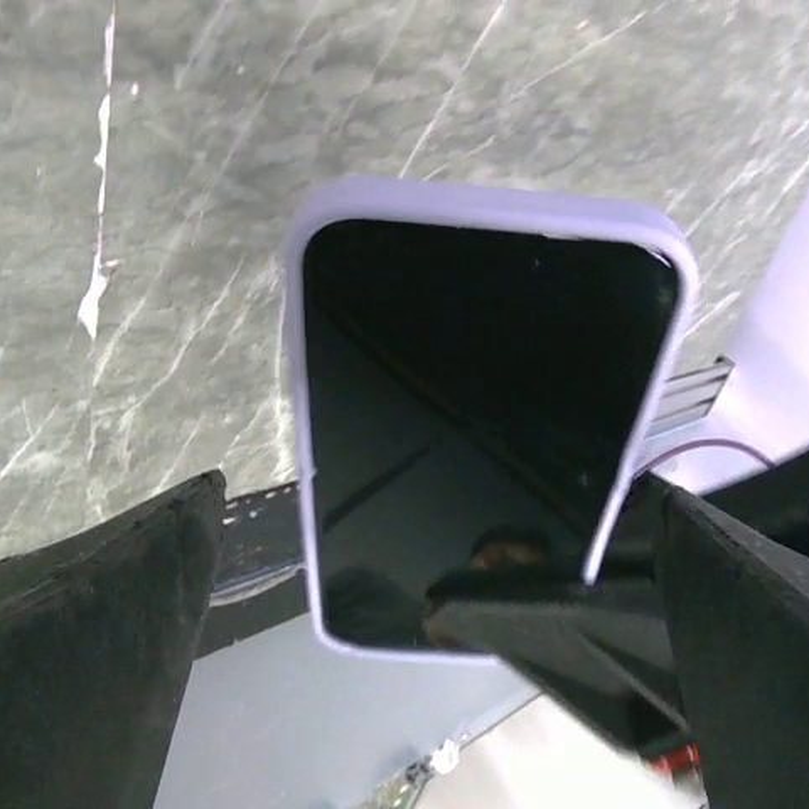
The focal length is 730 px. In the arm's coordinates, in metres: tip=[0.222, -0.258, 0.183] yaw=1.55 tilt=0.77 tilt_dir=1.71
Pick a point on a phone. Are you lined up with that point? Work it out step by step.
Phone: pixel (481, 388)
Where the gripper would land if lowered vertically: (395, 456)
Offset right in the image ≈ 0.014 m
Offset up in the image ≈ 0.018 m
Image right, in the arm's axes = (cos(yaw), sin(yaw)) = (cos(1.55), sin(1.55)) = (0.021, 1.000)
Image up, in the arm's axes = (-sin(yaw), cos(yaw)) = (-1.000, 0.021)
Move = offset right × image right + offset up × image up = 0.014 × (0.021, 1.000) + 0.018 × (-1.000, 0.021) = (-0.018, 0.014) m
New position = tip + move = (0.222, -0.258) + (-0.018, 0.014) = (0.204, -0.244) m
Distance to move = √((-0.018)² + 0.014²) = 0.023 m
Lined up (within 0.02 m)? 0.023 ≥ 0.02, so no
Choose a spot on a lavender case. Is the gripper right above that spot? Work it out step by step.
Lavender case: pixel (481, 201)
Where the gripper would land if lowered vertically: (395, 456)
Offset right in the image ≈ 0.017 m
Offset up in the image ≈ 0.056 m
Image right, in the arm's axes = (cos(yaw), sin(yaw)) = (cos(1.55), sin(1.55)) = (0.021, 1.000)
Image up, in the arm's axes = (-sin(yaw), cos(yaw)) = (-1.000, 0.021)
Move = offset right × image right + offset up × image up = 0.017 × (0.021, 1.000) + 0.056 × (-1.000, 0.021) = (-0.056, 0.018) m
New position = tip + move = (0.222, -0.258) + (-0.056, 0.018) = (0.166, -0.240) m
Distance to move = √((-0.056)² + 0.018²) = 0.059 m
Lined up (within 0.02 m)? 0.059 ≥ 0.02, so no
